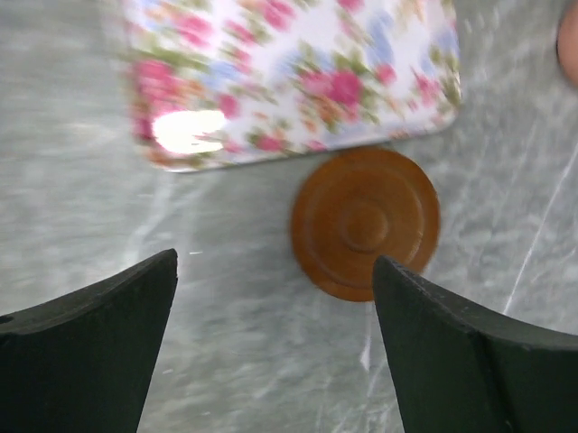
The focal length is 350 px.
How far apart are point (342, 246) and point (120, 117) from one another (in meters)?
0.170

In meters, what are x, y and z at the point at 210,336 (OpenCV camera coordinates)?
(-0.055, 0.085, 0.253)

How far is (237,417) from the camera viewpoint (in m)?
0.265

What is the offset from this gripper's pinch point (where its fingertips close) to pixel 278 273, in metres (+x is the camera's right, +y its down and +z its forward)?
(-0.001, 0.022, 0.104)

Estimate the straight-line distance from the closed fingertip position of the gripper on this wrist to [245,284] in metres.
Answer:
0.108

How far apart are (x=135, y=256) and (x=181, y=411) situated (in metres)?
0.121

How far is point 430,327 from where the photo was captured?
0.290 feet

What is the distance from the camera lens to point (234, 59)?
0.226m

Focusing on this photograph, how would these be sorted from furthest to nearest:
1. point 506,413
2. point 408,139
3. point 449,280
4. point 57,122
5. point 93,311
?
1. point 449,280
2. point 408,139
3. point 57,122
4. point 93,311
5. point 506,413

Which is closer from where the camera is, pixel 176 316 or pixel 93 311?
pixel 93 311

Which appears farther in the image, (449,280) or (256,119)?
(449,280)

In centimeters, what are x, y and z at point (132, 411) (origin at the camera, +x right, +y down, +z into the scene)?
(-4.9, 6.1, 11.0)

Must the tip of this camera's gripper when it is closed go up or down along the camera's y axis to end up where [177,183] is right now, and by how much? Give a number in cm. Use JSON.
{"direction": "up", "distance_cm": 4.1}

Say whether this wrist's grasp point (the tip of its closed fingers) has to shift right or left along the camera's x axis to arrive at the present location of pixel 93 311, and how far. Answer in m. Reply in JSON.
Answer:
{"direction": "left", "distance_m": 0.042}

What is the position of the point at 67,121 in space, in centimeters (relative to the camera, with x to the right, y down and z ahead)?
(-13.8, -6.1, 22.0)

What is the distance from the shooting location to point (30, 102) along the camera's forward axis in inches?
8.47

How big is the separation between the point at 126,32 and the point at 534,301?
362mm

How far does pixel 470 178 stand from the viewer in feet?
0.868

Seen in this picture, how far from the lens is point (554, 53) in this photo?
0.852 ft

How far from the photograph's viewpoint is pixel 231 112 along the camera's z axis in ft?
0.757

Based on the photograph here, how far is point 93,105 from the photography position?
221 millimetres

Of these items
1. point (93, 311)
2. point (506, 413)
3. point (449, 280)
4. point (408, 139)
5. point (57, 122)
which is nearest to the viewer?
point (506, 413)

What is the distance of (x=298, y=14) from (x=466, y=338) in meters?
0.223

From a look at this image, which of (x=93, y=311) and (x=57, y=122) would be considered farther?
(x=57, y=122)

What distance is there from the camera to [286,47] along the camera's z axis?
229mm

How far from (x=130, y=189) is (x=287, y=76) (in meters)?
0.127

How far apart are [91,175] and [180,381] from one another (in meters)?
0.156
